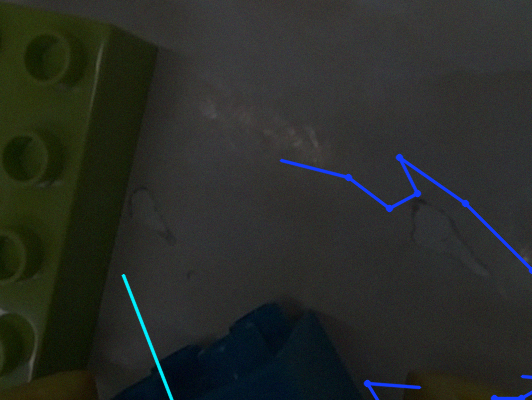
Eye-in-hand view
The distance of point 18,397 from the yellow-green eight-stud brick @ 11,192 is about 3.4 centimetres.
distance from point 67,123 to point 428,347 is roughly 7.0 centimetres
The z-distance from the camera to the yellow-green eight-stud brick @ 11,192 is 10.0 centimetres.
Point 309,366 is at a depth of 9.5 centimetres.
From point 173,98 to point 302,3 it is 2.9 centimetres.
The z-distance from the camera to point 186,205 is 11.4 centimetres.
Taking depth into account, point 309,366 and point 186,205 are 3.7 centimetres apart.
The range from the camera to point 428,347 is 10.6 centimetres.
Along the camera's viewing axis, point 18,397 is 8.1 centimetres out.
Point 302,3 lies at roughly 10.8 centimetres from the camera.
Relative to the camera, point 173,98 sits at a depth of 11.3 centimetres.
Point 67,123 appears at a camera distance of 9.8 centimetres.
